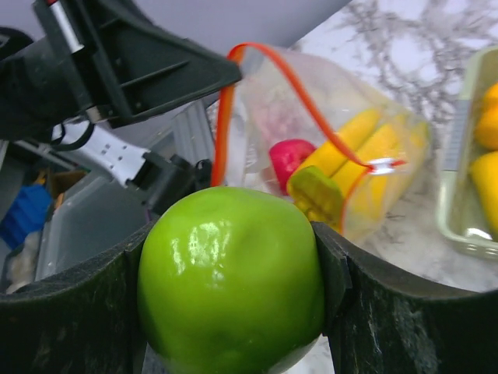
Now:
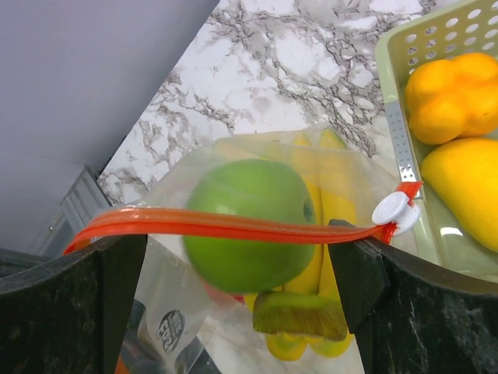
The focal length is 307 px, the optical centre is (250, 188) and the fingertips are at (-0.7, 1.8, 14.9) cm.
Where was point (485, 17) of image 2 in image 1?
out of view
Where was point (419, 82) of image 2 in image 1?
[492, 91]
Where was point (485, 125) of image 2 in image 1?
out of view
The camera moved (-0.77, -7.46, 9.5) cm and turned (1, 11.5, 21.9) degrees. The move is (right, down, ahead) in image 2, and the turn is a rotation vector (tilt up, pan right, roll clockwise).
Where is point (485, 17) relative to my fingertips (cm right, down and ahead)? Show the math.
In image 1: out of view, so can't triangulate
Depth ≈ 23.6 cm
Right of the camera ≈ 18.3 cm
Down from the camera ≈ -13.3 cm
Offset = (right, down, depth) − fingertips = (18.3, -13.3, 23.6) − (-0.7, 1.8, 14.9) = (19.0, -15.1, 8.7) cm
Would closing now pinch that exact spot? no
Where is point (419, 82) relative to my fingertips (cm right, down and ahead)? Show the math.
In image 1: (492, 91)
Lens distortion: small
Without the rotation = (492, 91) rotated by (-1, -11.5, -21.9) degrees = (361, 44)
Disparity in x = 361 − 419 = -58 px
Pixels from centre = 361 − 250 = 111 px
Depth = (focal length × move right − pixels from centre × move ahead) ÷ disparity = (307 × (-0.77) − 111 × 9.5) ÷ (-58) = (-236.39 − 1054.5) ÷ (-58) = -1290.89 ÷ (-58) = 22.3 cm
Right of the camera ≈ 12.5 cm
Down from the camera ≈ -7.8 cm
Offset = (right, down, depth) − fingertips = (12.5, -7.8, 22.3) − (-0.7, 1.8, 14.9) = (13.2, -9.6, 7.4) cm
Would closing now pinch that exact spot? no
